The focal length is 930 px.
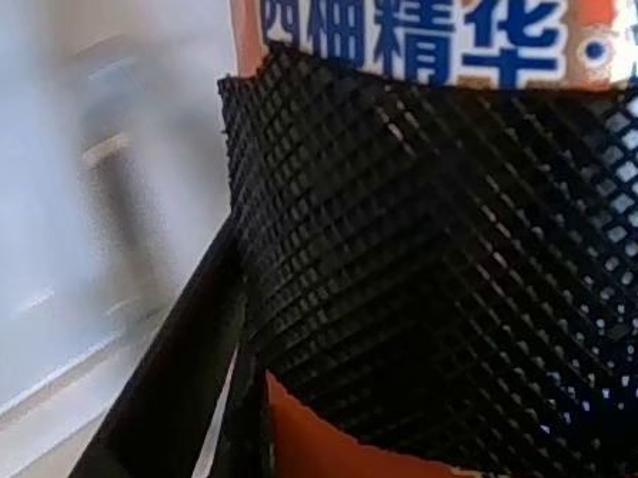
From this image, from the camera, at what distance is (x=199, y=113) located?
56.1 centimetres

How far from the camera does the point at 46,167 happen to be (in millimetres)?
506

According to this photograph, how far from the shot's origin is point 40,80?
1.561 feet

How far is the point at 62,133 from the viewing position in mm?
501

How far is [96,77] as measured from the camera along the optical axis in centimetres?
49.7

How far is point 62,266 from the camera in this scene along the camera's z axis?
1.805 feet
